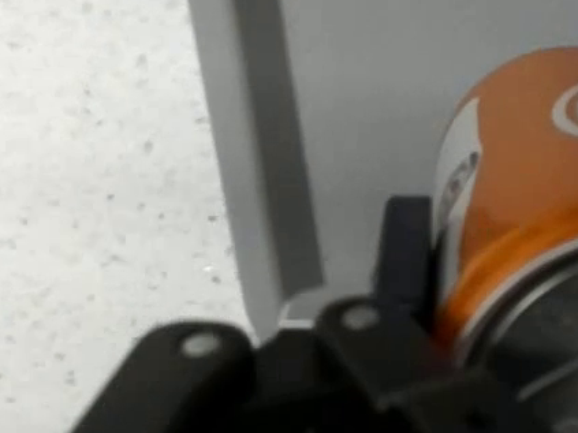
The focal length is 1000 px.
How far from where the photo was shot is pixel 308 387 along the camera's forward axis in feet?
0.39

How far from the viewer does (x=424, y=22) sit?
256 mm

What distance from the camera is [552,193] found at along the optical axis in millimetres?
136

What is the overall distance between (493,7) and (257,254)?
0.301 feet

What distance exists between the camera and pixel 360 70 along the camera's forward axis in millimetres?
264

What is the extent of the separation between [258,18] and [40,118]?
72mm

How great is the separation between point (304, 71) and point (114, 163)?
0.06 meters

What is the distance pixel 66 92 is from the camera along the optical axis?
285 mm

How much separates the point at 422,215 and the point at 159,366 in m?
0.06

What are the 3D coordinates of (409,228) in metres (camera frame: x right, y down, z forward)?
(0.019, 0.002, 0.157)

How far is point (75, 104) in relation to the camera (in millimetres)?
286

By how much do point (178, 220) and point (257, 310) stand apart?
36 millimetres

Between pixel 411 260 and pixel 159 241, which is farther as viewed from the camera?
pixel 159 241

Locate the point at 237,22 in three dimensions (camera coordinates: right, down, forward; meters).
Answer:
(-0.013, -0.050, 0.256)

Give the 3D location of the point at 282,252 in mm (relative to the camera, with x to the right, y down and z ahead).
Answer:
(-1, 10, 280)

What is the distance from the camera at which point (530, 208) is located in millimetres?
136

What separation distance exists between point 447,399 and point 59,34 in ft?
0.68

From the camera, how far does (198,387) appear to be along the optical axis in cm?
11.3

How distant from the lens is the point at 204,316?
0.30 m
